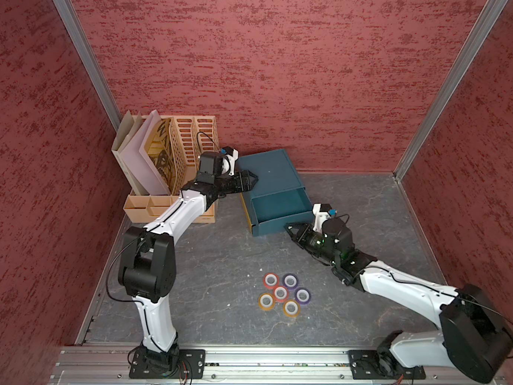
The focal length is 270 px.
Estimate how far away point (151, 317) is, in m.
0.570
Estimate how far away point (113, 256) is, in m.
1.019
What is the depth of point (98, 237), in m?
0.952
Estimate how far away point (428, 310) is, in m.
0.484
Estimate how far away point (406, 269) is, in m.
0.943
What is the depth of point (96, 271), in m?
0.942
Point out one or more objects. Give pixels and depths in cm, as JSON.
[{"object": "pink folder", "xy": [147, 183], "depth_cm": 99.8}, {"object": "orange tape roll", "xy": [291, 308], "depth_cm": 86.0}]
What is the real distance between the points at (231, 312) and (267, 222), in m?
0.313
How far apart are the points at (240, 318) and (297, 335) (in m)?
0.179
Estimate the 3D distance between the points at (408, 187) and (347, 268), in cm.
77.2
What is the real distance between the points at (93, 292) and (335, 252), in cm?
83.0
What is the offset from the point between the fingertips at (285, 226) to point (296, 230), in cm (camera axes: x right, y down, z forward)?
2.9, 1.0, -2.9
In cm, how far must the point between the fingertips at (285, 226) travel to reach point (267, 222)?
6.7
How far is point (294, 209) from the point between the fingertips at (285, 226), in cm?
10.1
